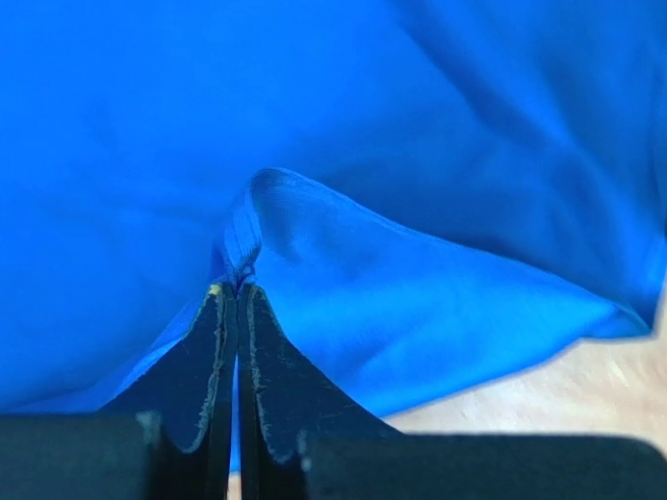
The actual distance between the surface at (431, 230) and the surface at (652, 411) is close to 11.9 centimetres.
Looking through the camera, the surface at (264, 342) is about 10.5 centimetres away.
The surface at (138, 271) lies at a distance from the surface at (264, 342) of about 18.2 centimetres.
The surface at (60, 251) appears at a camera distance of 26.7 centimetres.
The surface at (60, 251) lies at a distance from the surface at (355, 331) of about 13.7 centimetres.
